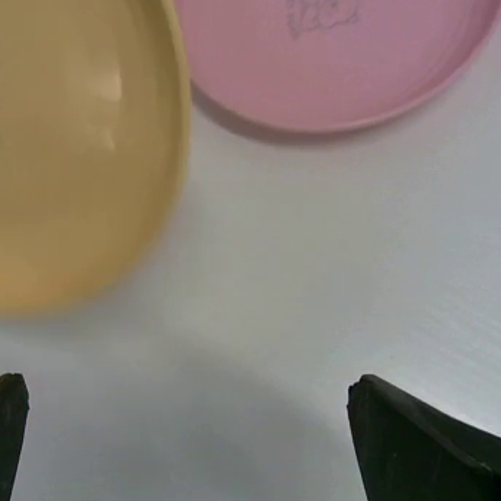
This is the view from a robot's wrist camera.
sideways alignment to the pink plate at (347, 28) (metres; count right as positive): +0.097
